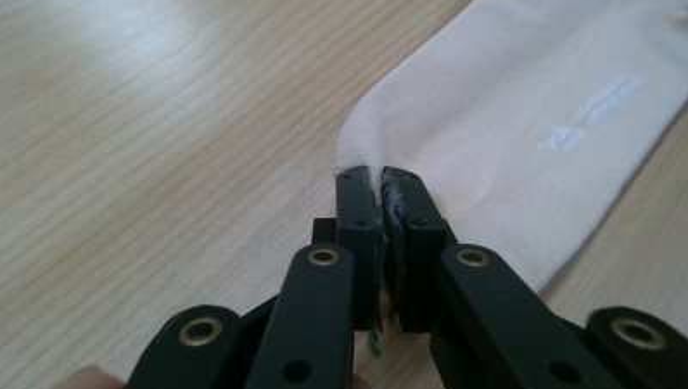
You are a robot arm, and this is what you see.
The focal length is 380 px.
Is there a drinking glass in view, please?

No, there is no drinking glass in view.

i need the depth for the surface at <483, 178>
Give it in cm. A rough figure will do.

About 11 centimetres

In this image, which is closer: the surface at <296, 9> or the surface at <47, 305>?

The surface at <47, 305>

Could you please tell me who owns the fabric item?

Sorry, I can't tell from the photo.

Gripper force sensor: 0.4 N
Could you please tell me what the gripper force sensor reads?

The gripper force sensor reads 0.4 N.

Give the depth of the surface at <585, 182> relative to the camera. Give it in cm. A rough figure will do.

About 11 centimetres

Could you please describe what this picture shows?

A black gripper with brass-coloured joint rings is at the edge of a pale, sock-like piece of fabric lying on a light wood-grain surface.

